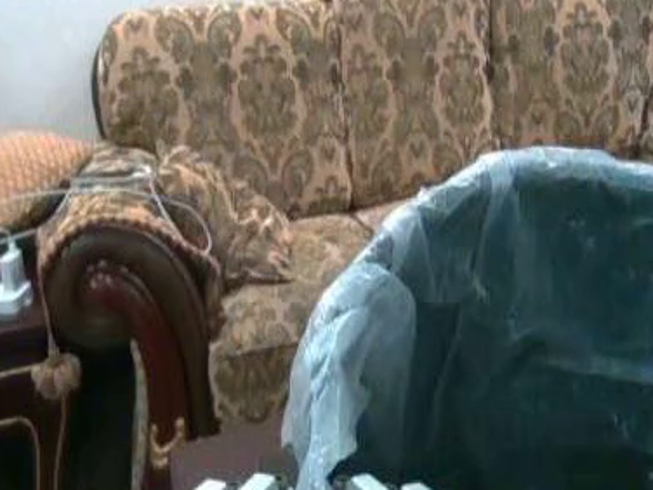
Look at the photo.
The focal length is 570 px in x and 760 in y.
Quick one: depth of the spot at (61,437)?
Roughly 1207 millimetres from the viewpoint.
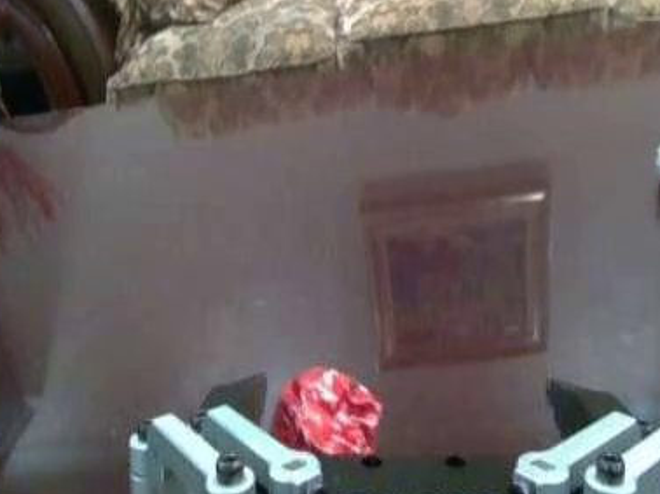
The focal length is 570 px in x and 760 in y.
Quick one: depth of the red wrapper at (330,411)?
Roughly 290 millimetres from the viewpoint.
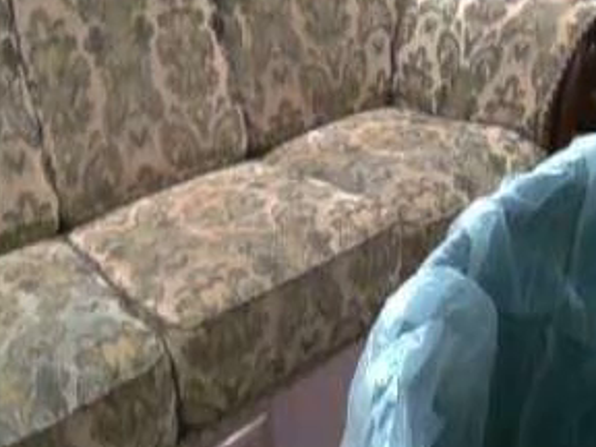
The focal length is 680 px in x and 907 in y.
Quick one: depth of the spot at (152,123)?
Roughly 1728 millimetres from the viewpoint.
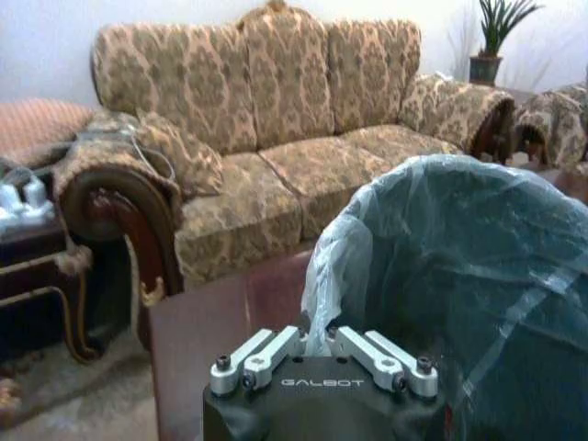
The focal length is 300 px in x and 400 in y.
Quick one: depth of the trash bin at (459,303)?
Roughly 258 millimetres from the viewpoint.
